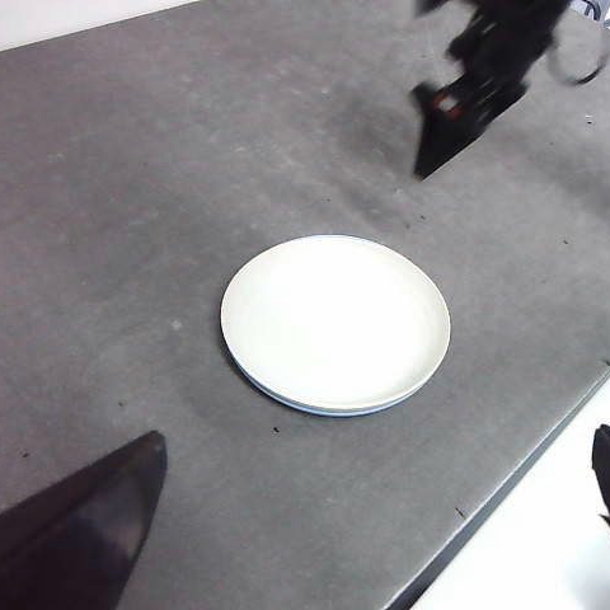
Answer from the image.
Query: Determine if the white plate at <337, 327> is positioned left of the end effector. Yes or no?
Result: yes
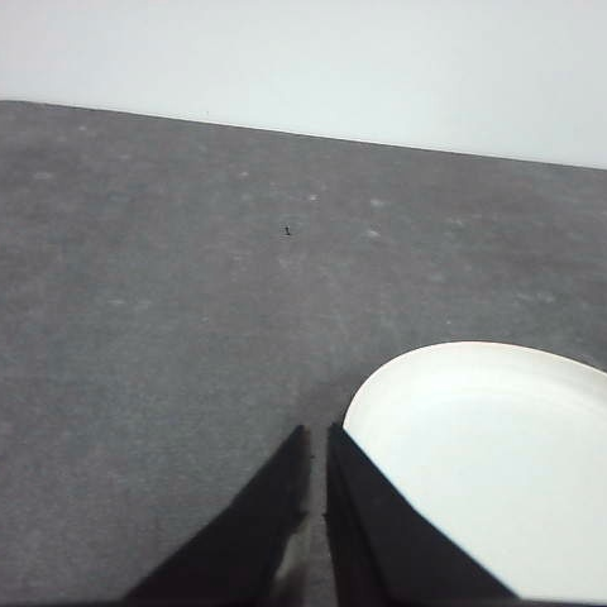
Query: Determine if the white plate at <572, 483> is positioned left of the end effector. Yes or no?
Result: no
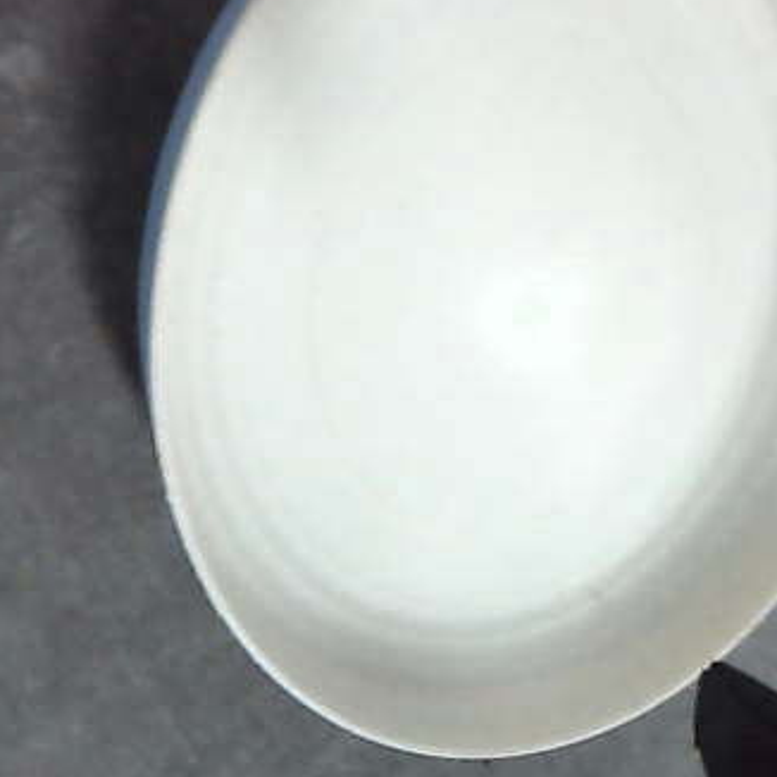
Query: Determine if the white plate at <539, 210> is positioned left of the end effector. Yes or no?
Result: no
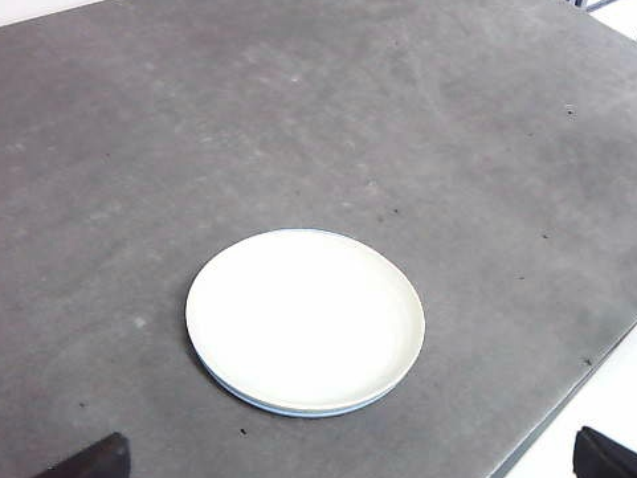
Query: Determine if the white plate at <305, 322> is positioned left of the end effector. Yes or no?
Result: yes
